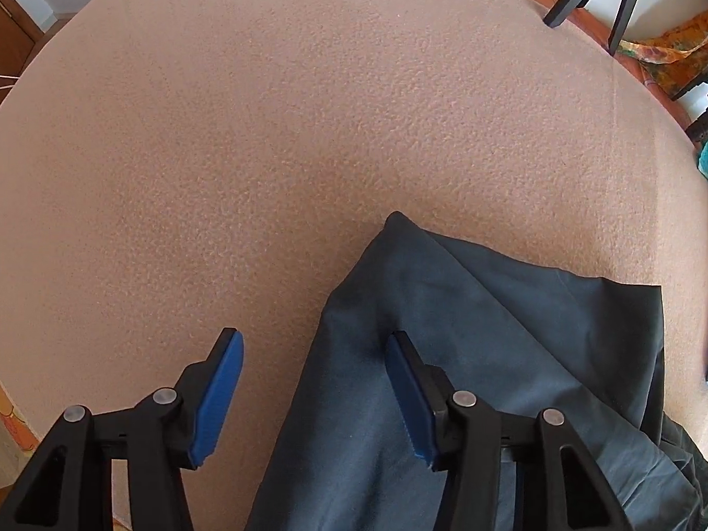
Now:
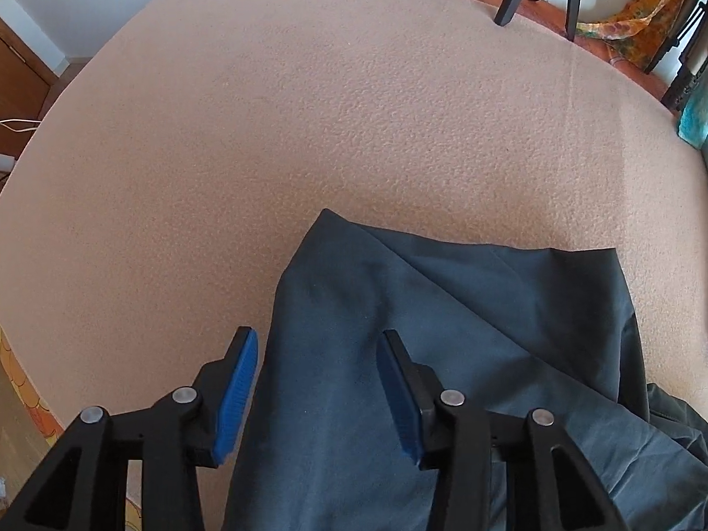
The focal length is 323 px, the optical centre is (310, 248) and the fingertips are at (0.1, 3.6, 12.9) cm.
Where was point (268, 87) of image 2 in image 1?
[303, 50]
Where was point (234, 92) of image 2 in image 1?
[261, 52]
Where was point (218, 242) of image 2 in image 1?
[239, 239]
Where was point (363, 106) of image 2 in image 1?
[419, 89]
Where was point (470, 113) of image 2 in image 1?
[529, 117]
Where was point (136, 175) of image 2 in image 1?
[133, 145]
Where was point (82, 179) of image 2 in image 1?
[63, 146]
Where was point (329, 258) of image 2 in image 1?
[396, 276]
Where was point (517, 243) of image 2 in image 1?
[570, 267]
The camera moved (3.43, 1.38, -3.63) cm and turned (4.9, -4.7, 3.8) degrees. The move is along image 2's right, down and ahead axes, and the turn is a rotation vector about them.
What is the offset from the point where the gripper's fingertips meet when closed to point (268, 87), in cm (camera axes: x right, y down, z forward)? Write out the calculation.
Same point in image 1: (303, 50)
Lens distortion: large, but it has little effect on this depth
Without the rotation = (303, 50) rotated by (-4.9, 4.7, -3.8) degrees = (318, 86)
Disparity in x = 318 - 268 = 50 px
Pixels from centre = 318 - 310 = 8 px
Depth = (focal length * move right - pixels from centre * move ahead) / disparity = (323 * 3.43 - 8 * (-3.63)) / 50 = (1107.89 - (-29.04)) / 50 = 1136.93 / 50 = 22.7 cm
Right of the camera: about -3.3 cm
Down from the camera: about -12.5 cm
From the fingertips = (right, down, depth) - fingertips = (-3.3, -12.5, 22.7) - (0.1, 3.6, 12.9) = (-3.4, -16.1, 9.8) cm
Is that point where the fingertips would close? no
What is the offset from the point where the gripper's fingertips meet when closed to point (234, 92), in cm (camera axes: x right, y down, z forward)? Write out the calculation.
Same point in image 1: (261, 52)
Lens distortion: large, but it has little effect on this depth
Without the rotation = (261, 52) rotated by (-4.9, 4.7, -3.8) degrees = (278, 92)
Disparity in x = 278 - 234 = 44 px
Pixels from centre = 278 - 310 = -32 px
Depth = (focal length * move right - pixels from centre * move ahead) / disparity = (323 * 3.43 - (-32) * (-3.63)) / 44 = (1107.89 - 116.16) / 44 = 991.73 / 44 = 22.5 cm
Right of the camera: about -5.9 cm
Down from the camera: about -12.0 cm
From the fingertips = (right, down, depth) - fingertips = (-5.9, -12.0, 22.5) - (0.1, 3.6, 12.9) = (-6.0, -15.6, 9.6) cm
Is that point where the fingertips would close? no
